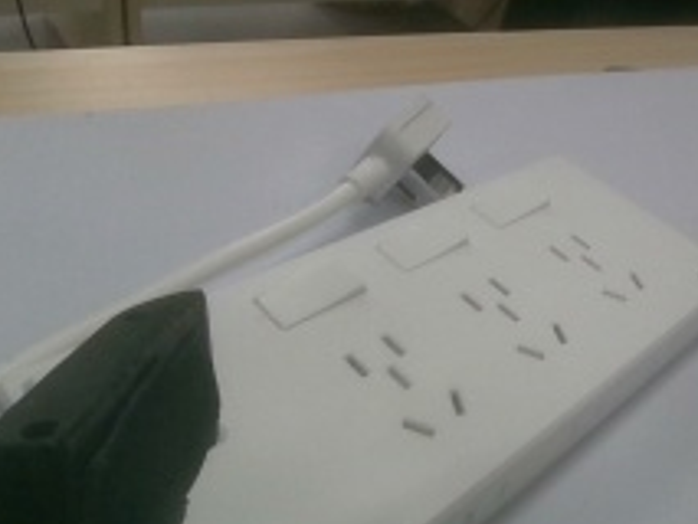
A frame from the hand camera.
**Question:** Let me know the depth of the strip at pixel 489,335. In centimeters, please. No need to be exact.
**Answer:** ~20 centimeters

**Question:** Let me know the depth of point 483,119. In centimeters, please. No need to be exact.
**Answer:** ~35 centimeters

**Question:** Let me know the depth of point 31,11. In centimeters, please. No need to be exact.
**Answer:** ~132 centimeters

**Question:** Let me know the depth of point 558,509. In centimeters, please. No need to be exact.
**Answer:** ~18 centimeters

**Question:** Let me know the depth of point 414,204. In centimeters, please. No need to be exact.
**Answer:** ~28 centimeters

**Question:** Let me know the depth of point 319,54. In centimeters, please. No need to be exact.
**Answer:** ~42 centimeters

